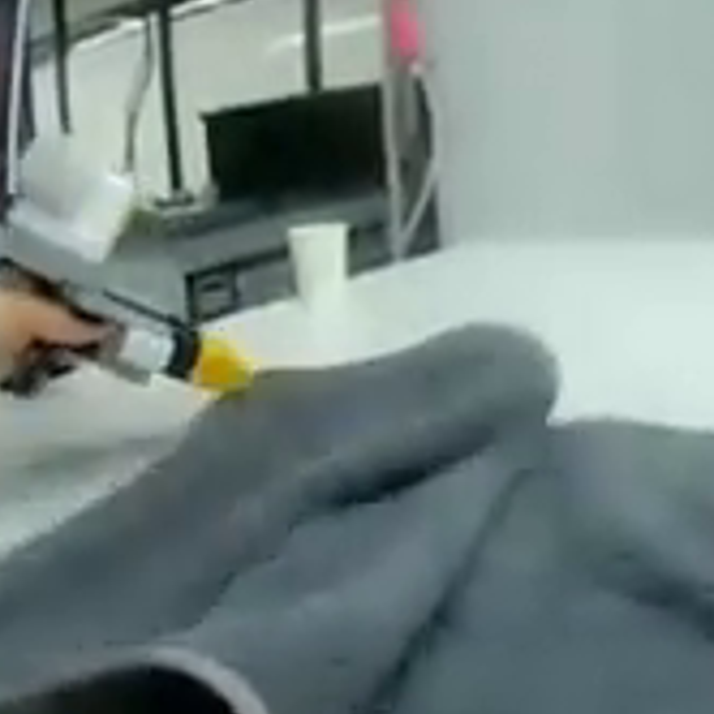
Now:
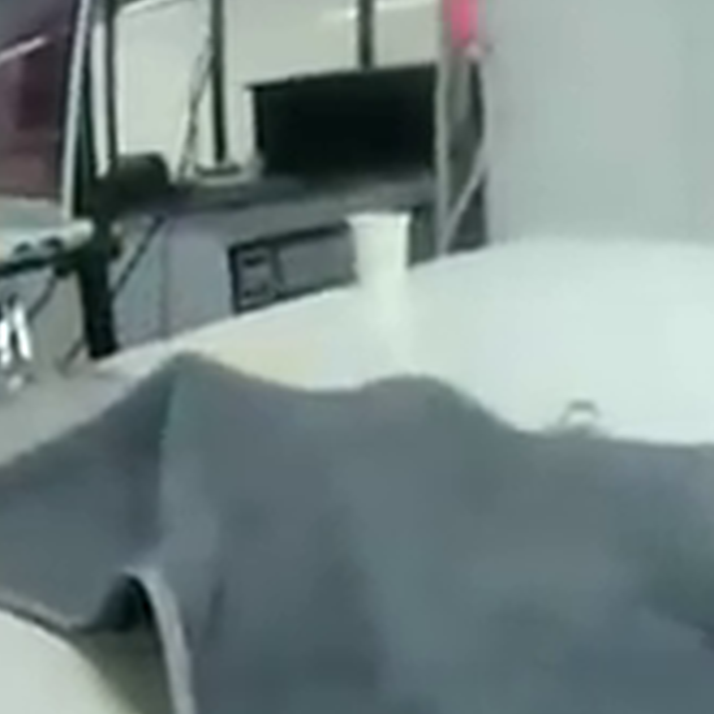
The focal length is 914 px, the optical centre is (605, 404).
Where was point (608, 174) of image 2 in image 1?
[557, 181]
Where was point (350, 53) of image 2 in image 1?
[298, 79]
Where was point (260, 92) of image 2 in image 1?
[211, 122]
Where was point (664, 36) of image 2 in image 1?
[605, 41]
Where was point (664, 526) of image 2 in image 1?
[569, 483]
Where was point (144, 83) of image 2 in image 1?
[96, 119]
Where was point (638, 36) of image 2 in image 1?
[579, 42]
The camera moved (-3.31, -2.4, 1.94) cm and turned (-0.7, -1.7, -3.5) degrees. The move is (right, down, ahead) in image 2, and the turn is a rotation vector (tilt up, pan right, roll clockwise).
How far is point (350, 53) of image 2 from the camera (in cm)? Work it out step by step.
Match in image 1: (298, 79)
Lens distortion: too large to triangulate
Depth by eye ≈ 386.9 cm
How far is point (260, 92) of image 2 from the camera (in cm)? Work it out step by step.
Match in image 1: (211, 122)
Lens distortion: too large to triangulate
Depth by eye ≈ 389.8 cm
